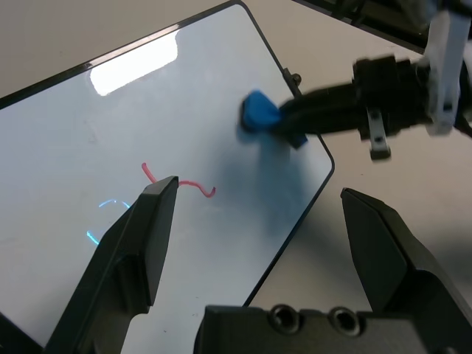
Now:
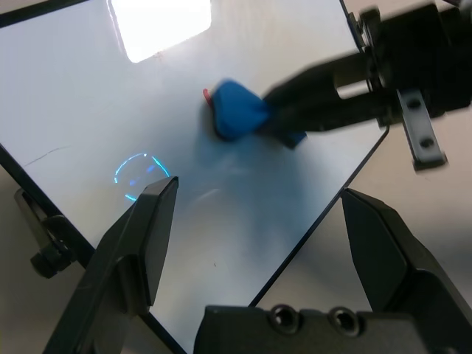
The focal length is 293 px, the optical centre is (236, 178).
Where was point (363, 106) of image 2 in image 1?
moved
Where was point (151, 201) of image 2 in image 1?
on the gripper
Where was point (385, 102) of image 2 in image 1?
moved
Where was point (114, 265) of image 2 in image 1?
on the gripper
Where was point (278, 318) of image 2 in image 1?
on the gripper
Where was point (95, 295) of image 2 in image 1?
on the gripper
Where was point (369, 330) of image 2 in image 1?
on the gripper
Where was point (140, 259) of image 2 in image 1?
on the gripper
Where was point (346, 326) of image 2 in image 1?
on the gripper
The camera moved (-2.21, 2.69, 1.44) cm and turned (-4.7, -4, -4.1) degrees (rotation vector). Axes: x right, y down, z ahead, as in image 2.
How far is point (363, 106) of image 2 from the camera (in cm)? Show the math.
In image 1: it moved, so can't triangulate
Estimated depth ≈ 16.9 cm
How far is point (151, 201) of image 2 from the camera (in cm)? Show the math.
In image 1: it moves with the camera, so can't triangulate
Estimated depth ≈ 9.7 cm
